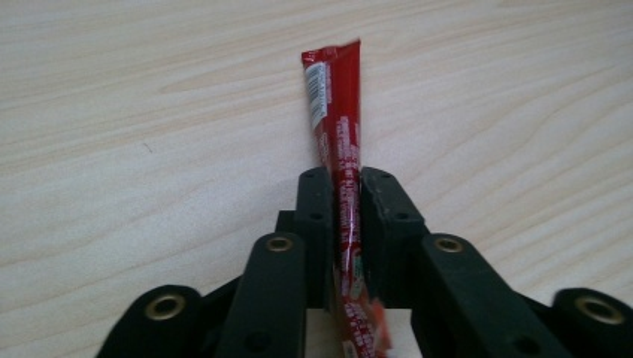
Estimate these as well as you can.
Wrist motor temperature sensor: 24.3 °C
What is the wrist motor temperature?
24.3 °C

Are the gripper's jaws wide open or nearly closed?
Nearly closed

Give me the depth of the table near 133,112. Report lengths in centimetres.
13.1

Say which is nearer to the lens: the red stick sachet near 341,127 or the point at 79,23.
red stick sachet near 341,127

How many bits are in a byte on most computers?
Eight bits

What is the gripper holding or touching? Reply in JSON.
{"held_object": "red stick-shaped packet"}

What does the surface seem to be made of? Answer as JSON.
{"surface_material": "wood or wood-look laminate"}

I'm trying to figure out how much farther back the point at 259,78 is than the point at 330,158. Any idea in centimetres?
3.9

